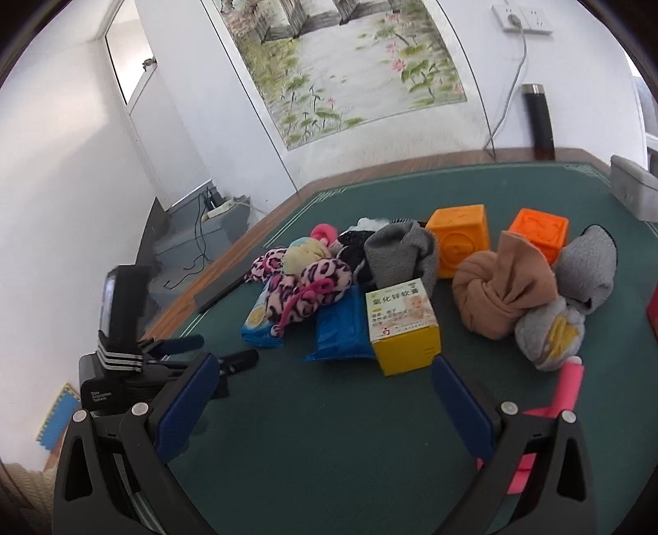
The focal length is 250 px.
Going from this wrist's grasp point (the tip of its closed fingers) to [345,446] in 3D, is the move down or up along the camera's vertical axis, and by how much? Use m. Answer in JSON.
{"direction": "down", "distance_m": 0.074}

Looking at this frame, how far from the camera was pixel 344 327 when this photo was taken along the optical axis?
20.2 cm

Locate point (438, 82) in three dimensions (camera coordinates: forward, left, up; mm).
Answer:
(492, -325, 559)

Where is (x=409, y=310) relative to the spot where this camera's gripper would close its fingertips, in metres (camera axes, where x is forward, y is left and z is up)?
(0.031, -0.056, 0.017)

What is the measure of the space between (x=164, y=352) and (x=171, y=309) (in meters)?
0.289

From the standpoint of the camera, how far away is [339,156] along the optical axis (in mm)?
793

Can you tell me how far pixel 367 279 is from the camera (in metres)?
0.249

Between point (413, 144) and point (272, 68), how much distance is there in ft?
1.823

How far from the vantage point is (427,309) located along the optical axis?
6.06 inches

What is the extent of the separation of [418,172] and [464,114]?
281mm

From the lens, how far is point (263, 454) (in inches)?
6.10

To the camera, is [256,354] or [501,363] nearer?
[501,363]

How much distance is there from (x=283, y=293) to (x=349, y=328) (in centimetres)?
7.1

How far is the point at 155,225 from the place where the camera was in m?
1.509

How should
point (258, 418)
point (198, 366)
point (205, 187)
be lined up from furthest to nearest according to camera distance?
point (205, 187) → point (258, 418) → point (198, 366)

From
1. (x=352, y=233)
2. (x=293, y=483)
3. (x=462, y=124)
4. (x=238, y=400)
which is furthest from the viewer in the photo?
(x=462, y=124)

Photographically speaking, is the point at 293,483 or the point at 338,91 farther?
the point at 338,91

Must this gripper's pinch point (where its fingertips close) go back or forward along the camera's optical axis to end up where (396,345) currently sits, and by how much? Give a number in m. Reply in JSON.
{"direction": "forward", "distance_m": 0.024}

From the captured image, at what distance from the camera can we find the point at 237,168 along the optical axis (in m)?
1.021

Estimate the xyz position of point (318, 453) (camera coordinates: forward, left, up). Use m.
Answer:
(0.144, 0.003, -0.119)

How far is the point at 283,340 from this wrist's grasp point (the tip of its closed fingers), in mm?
135

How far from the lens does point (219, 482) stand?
14.0 centimetres

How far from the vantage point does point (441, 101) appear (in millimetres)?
528

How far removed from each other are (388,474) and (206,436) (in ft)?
0.539

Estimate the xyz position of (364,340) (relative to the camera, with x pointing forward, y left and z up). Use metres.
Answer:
(0.190, -0.032, -0.046)

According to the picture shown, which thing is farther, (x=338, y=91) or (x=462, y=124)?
(x=338, y=91)

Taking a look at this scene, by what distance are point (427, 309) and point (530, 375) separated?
0.307 ft
